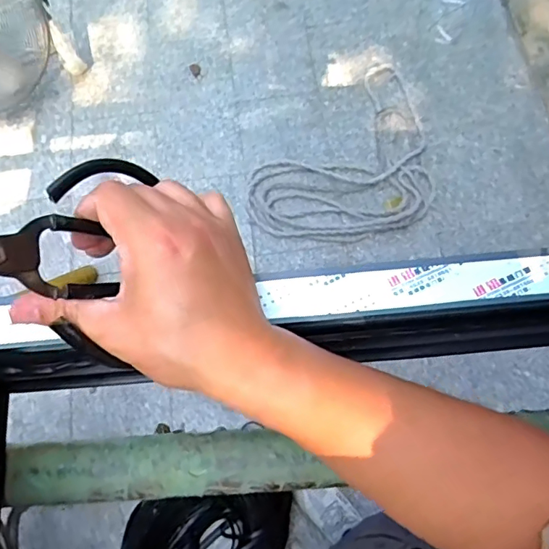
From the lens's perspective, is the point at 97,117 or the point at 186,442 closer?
the point at 186,442

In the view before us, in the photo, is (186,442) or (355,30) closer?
(186,442)

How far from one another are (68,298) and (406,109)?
1763 millimetres

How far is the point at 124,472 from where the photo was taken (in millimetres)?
404

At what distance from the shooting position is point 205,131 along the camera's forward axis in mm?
1810

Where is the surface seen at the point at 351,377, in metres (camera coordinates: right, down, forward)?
(0.049, 0.066, 0.322)

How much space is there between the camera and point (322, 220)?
1.655 meters

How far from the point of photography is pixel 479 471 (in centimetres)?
30.4

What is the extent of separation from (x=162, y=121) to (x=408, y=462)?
5.658 feet

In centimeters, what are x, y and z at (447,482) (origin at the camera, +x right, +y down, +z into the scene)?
(10.5, 12.6, 30.8)

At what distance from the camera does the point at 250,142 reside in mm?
1791

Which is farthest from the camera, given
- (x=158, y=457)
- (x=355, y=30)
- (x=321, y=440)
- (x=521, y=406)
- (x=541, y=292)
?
(x=355, y=30)

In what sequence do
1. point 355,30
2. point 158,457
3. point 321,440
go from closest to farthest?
1. point 321,440
2. point 158,457
3. point 355,30

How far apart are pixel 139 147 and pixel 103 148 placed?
13.0 centimetres

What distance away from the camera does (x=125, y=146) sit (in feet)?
6.001

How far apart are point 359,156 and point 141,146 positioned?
2.544 feet

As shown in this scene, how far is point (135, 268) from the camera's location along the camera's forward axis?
291 millimetres

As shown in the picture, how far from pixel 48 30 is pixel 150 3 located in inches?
18.28

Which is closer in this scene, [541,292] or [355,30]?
[541,292]

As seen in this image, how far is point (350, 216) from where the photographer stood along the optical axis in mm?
1661

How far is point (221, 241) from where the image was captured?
31.8 centimetres

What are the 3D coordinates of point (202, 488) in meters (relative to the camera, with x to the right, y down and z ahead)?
(-0.057, 0.171, 0.405)

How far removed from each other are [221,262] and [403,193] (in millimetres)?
1488
